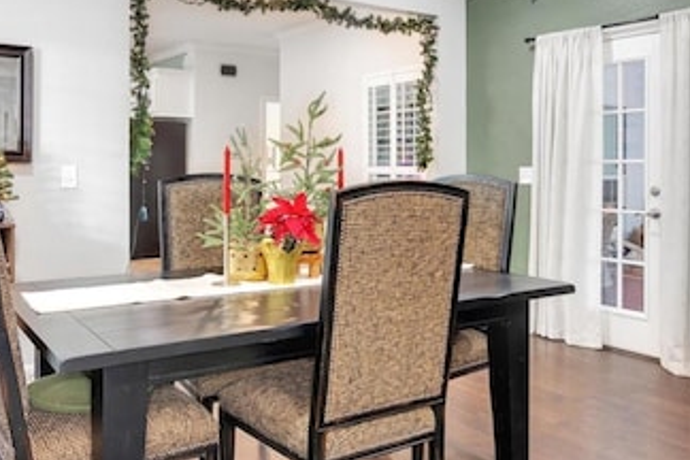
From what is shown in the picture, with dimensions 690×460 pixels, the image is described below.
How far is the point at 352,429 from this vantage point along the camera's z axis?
2066 mm

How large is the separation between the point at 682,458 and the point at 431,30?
3.45 meters

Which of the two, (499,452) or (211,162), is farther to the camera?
(211,162)

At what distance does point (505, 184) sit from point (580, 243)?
2021mm

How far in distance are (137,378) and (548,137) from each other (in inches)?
149

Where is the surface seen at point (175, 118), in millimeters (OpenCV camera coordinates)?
(-2038, -1353, 8378)

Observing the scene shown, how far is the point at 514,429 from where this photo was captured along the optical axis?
2675 mm

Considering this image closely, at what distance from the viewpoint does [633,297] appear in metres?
4.66

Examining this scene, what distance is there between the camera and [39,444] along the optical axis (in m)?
1.82

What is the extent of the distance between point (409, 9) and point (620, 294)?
248 centimetres

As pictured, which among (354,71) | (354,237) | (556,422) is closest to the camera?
(354,237)

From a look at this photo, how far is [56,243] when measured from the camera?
3773 millimetres

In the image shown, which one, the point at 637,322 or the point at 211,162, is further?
the point at 211,162

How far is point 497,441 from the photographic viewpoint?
2.73 metres

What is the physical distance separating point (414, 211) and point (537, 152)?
3.22 meters

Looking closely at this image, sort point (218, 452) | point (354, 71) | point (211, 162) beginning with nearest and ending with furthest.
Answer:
point (218, 452) < point (354, 71) < point (211, 162)

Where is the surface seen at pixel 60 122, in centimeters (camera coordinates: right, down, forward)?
(-153, -58, 373)

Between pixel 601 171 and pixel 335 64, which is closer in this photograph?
pixel 601 171

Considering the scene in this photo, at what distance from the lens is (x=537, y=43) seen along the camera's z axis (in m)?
4.91

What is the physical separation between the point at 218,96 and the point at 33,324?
686cm

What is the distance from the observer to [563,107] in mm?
4755

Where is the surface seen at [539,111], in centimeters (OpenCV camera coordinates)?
(135, -83, 491)

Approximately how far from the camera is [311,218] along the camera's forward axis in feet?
8.05
